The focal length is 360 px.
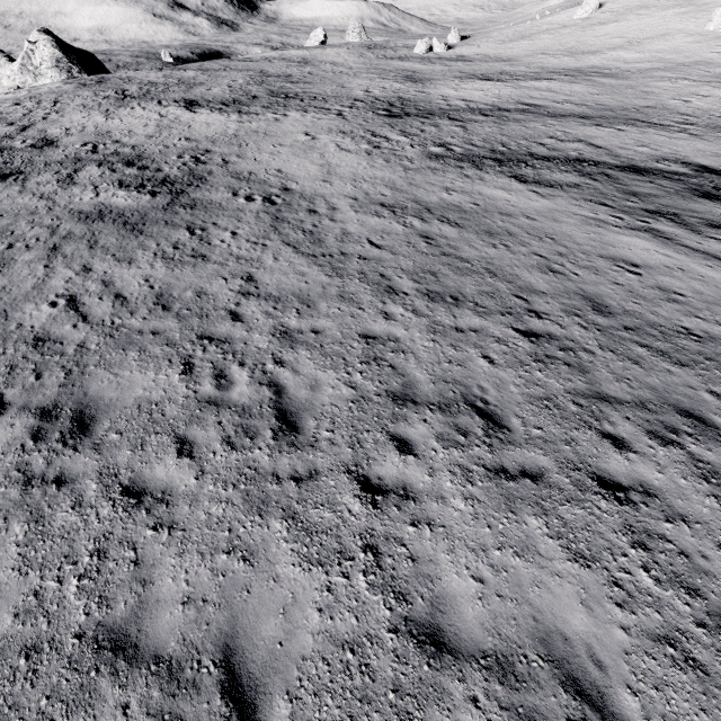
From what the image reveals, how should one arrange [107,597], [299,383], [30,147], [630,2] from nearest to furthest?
1. [107,597]
2. [299,383]
3. [30,147]
4. [630,2]

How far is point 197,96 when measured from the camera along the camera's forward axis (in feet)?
125

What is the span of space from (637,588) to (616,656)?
3.31ft

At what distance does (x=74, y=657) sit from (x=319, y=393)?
17.1 ft

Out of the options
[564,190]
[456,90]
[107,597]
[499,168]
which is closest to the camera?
[107,597]

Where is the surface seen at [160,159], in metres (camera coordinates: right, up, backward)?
(-11.57, 11.64, -20.86)

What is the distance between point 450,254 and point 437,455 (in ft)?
26.6

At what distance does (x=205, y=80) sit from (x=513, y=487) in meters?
60.3

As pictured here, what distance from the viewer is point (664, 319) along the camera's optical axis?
31.9 feet

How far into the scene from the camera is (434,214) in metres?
15.0

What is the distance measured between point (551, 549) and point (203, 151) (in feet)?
85.5

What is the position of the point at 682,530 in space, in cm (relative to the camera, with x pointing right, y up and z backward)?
(510, -269, -571)

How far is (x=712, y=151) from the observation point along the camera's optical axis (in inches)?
872

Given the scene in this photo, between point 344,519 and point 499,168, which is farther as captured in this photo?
point 499,168

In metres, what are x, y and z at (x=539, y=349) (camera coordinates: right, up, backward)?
(4.38, 0.26, -8.84)

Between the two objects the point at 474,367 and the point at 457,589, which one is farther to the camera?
the point at 474,367

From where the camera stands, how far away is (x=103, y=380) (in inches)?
318

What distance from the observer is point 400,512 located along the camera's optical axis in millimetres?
5922

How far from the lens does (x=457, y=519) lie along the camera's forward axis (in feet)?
19.1

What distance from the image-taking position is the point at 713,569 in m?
5.30

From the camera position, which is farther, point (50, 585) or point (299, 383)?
point (299, 383)

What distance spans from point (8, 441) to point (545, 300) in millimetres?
13013

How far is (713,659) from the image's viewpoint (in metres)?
4.56
